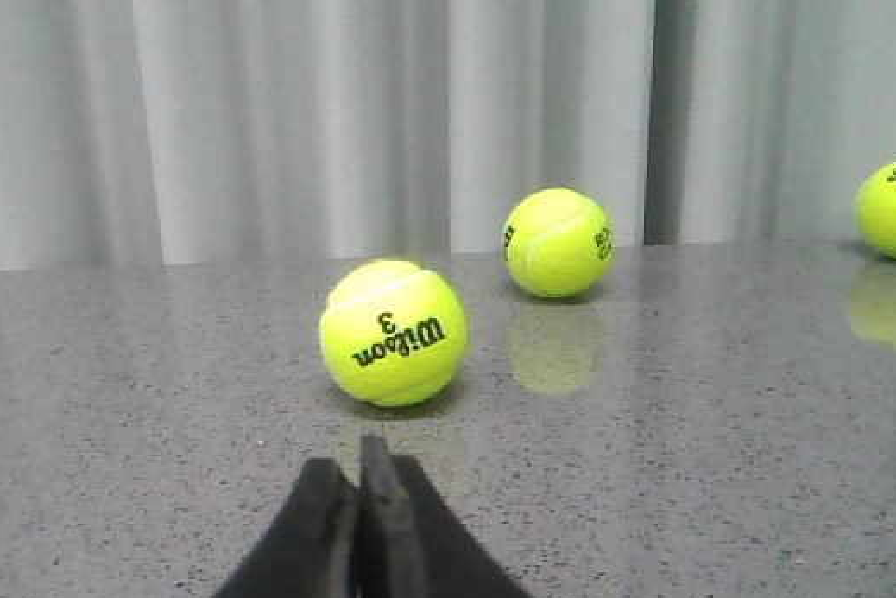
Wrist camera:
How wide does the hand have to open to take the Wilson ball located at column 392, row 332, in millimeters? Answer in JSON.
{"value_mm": 66}
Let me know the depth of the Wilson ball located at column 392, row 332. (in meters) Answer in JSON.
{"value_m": 0.363}
